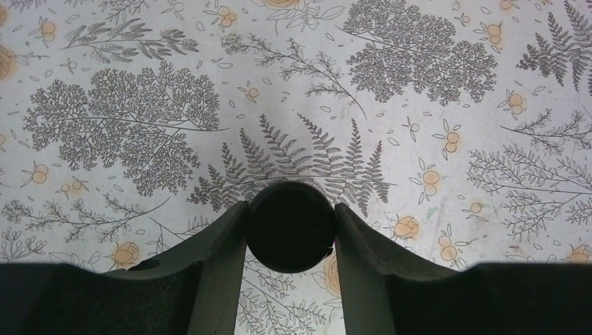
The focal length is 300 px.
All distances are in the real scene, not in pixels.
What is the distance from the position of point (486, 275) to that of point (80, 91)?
0.292m

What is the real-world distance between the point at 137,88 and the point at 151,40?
0.040m

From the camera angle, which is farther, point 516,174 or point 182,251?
point 516,174

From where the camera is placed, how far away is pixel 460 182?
236 mm

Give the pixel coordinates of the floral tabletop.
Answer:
(419, 84)

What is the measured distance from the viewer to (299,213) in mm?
132

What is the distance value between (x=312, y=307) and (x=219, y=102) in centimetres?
17.5

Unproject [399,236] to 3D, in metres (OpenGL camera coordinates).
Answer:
(0.080, -0.052, -0.234)

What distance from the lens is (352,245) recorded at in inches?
3.81

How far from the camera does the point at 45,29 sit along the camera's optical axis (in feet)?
0.788

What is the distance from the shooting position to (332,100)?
9.41 inches

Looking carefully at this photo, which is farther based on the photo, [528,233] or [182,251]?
[528,233]

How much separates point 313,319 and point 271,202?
0.142m

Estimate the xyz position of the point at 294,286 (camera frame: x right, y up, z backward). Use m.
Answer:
(-0.002, -0.090, -0.231)

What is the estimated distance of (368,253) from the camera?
0.275 ft

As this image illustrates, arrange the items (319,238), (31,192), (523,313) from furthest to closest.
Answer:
(31,192) → (319,238) → (523,313)

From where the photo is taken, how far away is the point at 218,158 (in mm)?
236

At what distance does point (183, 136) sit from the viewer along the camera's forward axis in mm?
237
